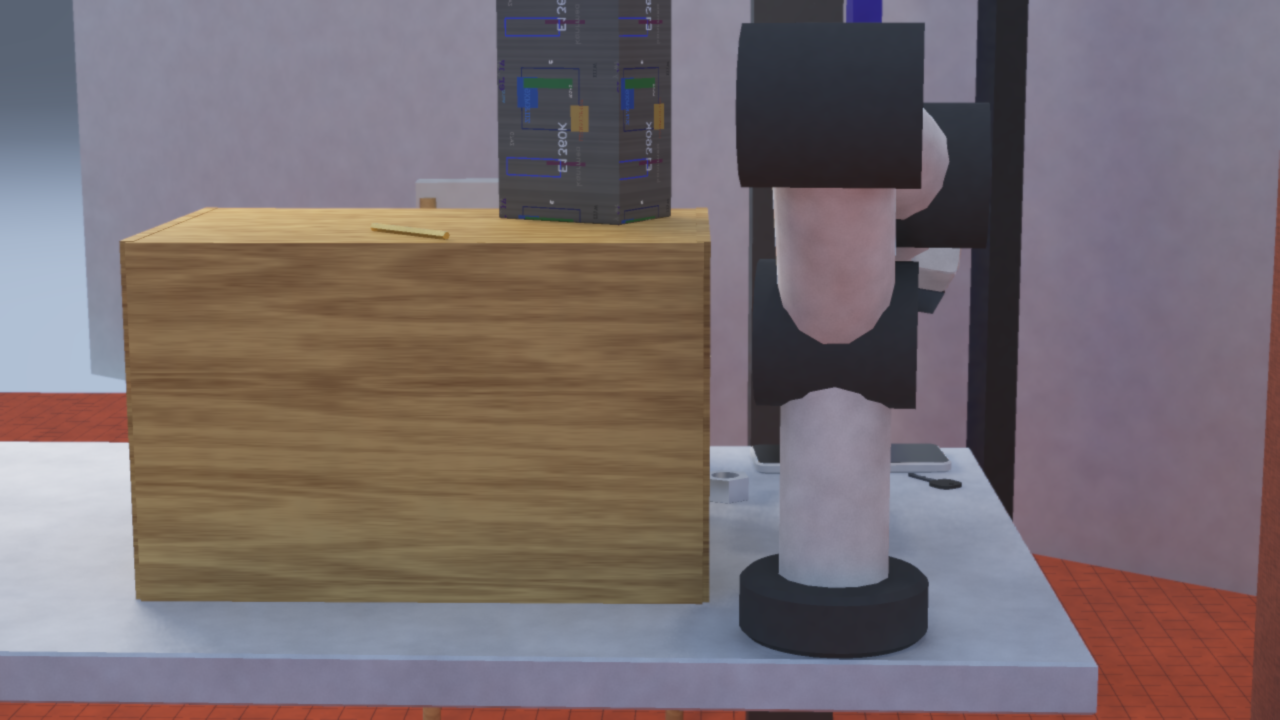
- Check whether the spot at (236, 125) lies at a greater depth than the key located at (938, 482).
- Yes.
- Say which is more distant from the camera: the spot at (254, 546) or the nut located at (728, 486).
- The nut located at (728, 486).
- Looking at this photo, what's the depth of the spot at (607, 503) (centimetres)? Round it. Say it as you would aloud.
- One hundred nineteen centimetres.
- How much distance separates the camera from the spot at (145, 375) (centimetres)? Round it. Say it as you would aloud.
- One hundred eighteen centimetres.
